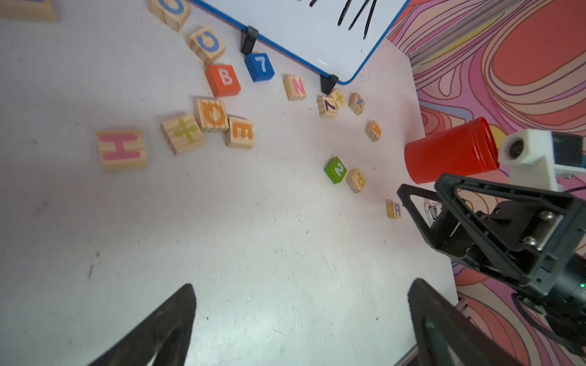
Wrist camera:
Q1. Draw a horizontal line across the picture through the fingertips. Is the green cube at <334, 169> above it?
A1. yes

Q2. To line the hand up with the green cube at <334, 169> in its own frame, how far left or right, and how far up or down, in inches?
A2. 2.6 in right, then 1.7 in down

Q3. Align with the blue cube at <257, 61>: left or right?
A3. left

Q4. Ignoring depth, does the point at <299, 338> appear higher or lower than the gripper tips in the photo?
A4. lower

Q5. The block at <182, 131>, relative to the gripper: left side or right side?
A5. left

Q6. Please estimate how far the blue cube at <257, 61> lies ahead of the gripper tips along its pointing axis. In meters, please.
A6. around 0.242 m

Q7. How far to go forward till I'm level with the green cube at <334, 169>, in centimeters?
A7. around 23.2 cm

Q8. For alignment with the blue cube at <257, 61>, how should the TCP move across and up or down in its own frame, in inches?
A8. 1.8 in left, then 3.8 in up

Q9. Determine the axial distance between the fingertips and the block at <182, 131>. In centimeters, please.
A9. around 13.4 cm

